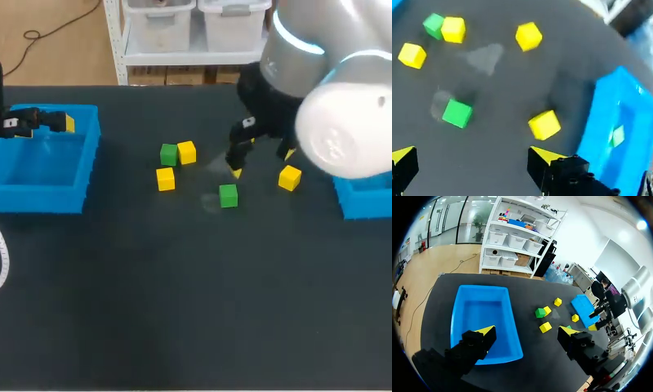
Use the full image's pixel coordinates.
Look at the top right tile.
I need to know: is pixel [532, 89] nearer the camera than pixel [437, 129] is?
Nope.
Which one's nearer, pixel [408, 38] or pixel [598, 15]?
Pixel [408, 38].
How far does pixel [408, 38] sit from pixel [598, 15]?
0.433 m.
Has pixel [529, 1] got more than 0.16 m of space between it and the camera?
Yep.
Range to pixel [569, 60]?
0.266 m.
Quick one: depth of pixel [462, 115]?
0.180 m.
